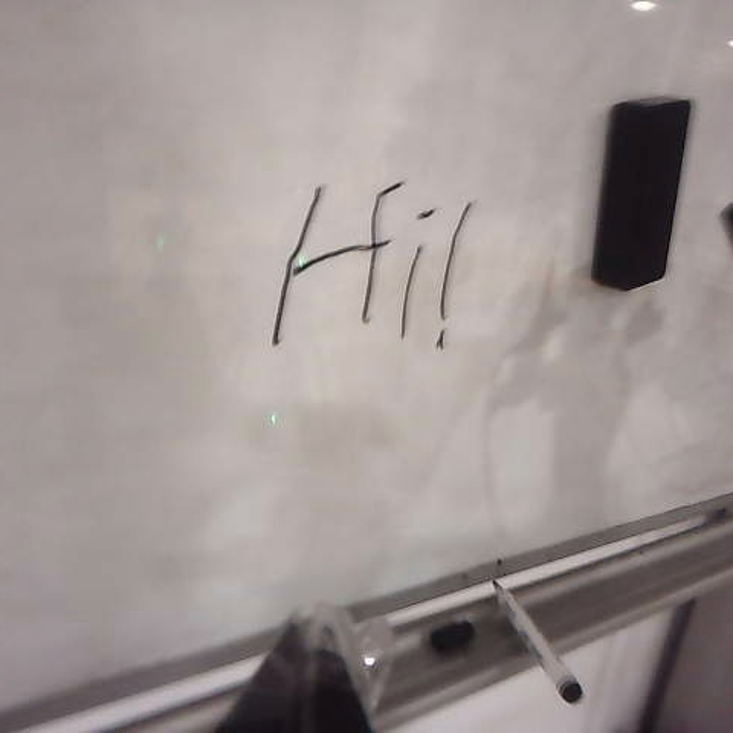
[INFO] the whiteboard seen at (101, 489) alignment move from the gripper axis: left by 0.134 m, down by 0.152 m
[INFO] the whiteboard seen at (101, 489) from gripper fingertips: 0.300 m
